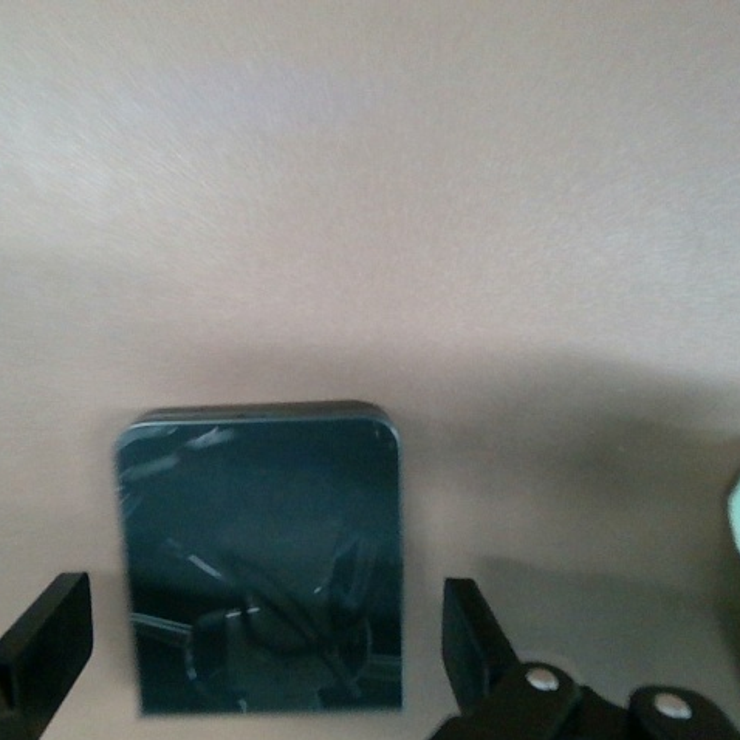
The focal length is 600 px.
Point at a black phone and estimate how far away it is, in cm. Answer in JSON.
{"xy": [260, 558], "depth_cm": 15.5}
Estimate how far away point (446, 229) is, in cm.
15.9
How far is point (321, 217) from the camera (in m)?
0.158
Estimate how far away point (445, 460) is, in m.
0.168
